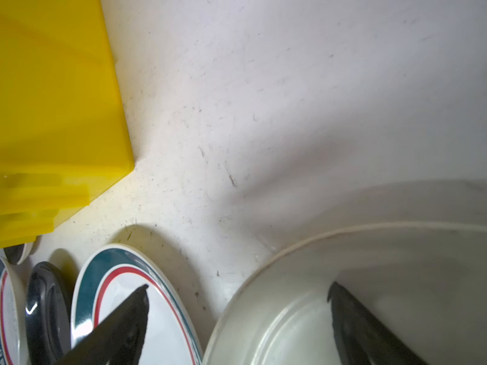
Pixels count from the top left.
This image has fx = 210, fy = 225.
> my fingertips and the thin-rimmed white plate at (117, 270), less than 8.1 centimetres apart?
No
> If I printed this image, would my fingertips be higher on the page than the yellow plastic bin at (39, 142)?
No
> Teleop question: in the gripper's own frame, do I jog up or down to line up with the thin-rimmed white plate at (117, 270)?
Down
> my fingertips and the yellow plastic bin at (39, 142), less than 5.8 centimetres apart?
No
